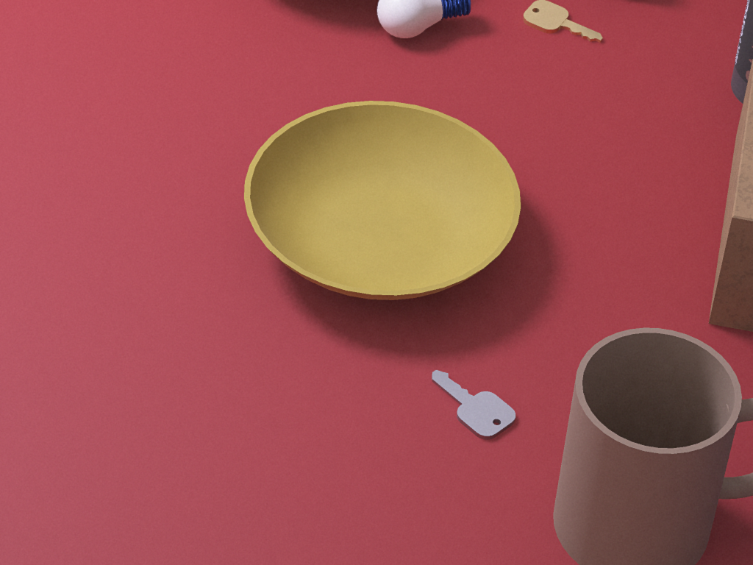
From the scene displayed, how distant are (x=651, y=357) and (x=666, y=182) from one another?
0.21 meters

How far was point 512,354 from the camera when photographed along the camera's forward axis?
1199mm

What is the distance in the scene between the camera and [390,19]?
1340 mm

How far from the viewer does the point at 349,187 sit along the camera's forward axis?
126.9 cm

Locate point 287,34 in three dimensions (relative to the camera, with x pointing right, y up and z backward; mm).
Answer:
(-49, 137, -1355)

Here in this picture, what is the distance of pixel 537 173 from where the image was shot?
1289 mm

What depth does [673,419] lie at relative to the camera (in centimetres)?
112.3

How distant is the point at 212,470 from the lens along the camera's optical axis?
44.88 inches

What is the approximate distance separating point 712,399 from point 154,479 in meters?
0.26

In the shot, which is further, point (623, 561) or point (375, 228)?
point (375, 228)

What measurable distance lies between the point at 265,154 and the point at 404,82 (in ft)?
0.40

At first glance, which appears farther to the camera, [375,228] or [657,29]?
[657,29]

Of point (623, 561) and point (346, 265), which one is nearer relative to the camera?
point (623, 561)

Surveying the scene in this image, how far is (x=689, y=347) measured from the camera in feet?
3.57

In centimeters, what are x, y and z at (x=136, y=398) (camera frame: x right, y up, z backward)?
(-11.4, -5.5, -116.8)

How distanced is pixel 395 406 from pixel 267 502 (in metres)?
0.09

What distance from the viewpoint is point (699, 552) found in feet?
3.65
